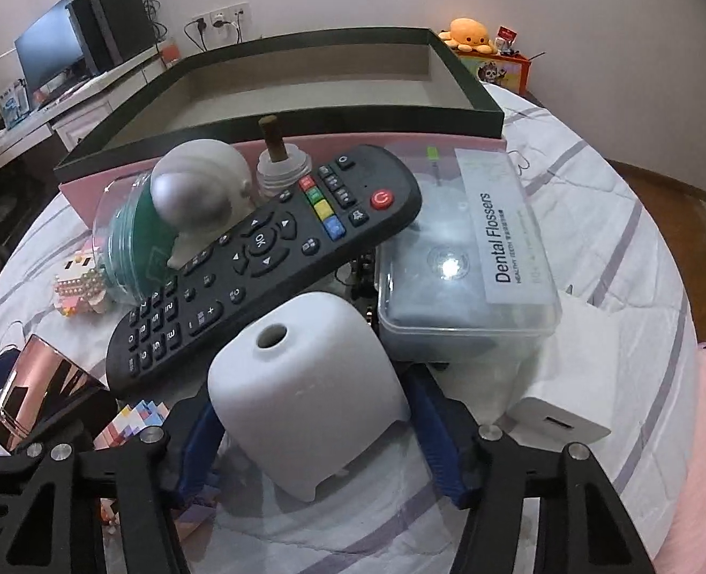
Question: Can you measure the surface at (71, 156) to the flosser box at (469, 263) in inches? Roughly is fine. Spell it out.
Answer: ten inches

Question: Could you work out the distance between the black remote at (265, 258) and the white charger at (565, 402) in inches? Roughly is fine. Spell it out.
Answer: four inches

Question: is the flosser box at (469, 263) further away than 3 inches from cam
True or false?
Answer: true

